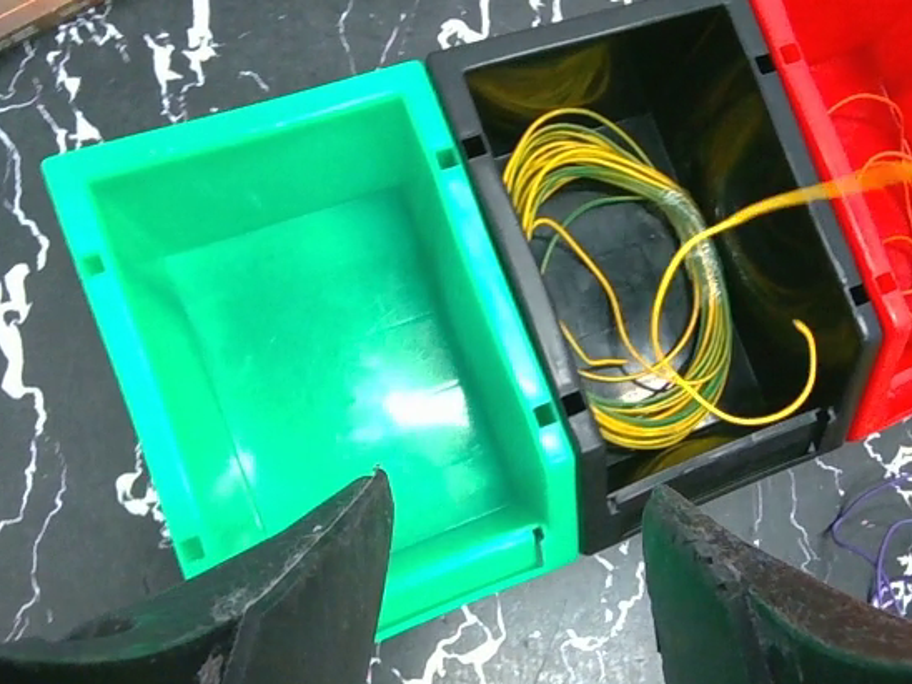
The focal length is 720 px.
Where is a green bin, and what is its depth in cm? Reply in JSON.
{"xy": [322, 356], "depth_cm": 29.4}
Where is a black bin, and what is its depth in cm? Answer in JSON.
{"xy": [656, 62], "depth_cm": 27.9}
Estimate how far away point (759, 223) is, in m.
0.282
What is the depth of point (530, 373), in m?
0.231
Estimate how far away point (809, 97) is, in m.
0.254
